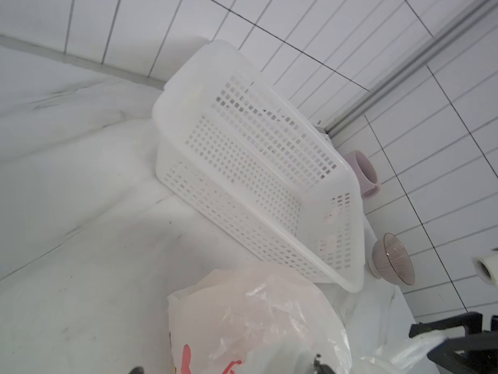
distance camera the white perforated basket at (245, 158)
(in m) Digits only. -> 0.526
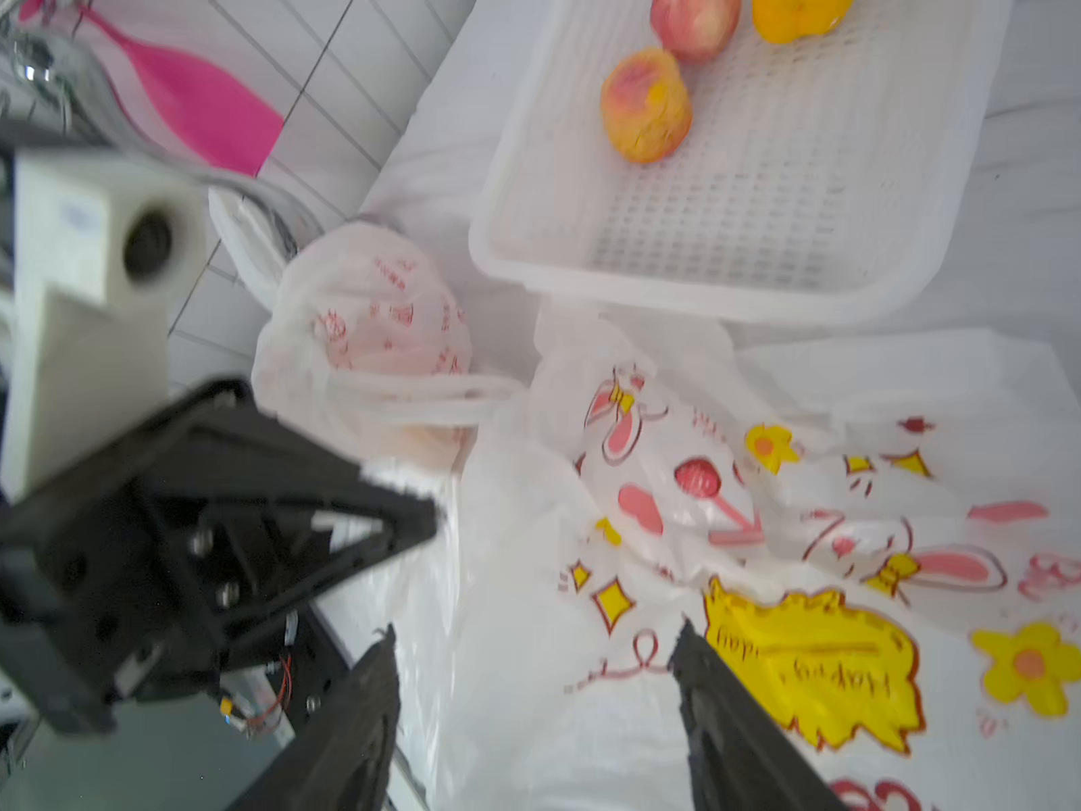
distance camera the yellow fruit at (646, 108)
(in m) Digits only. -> 0.341
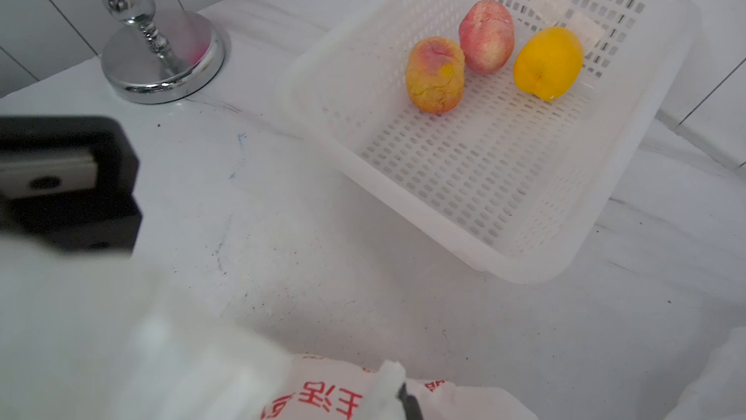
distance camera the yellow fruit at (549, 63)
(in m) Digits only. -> 0.370
